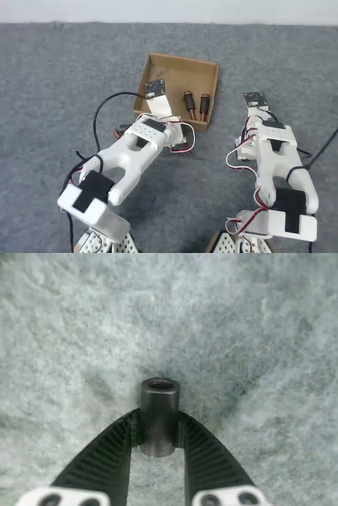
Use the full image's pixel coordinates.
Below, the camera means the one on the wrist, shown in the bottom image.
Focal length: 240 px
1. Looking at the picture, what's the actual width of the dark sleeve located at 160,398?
It measures about 17 mm.
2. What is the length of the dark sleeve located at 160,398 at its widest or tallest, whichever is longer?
38 mm or so.
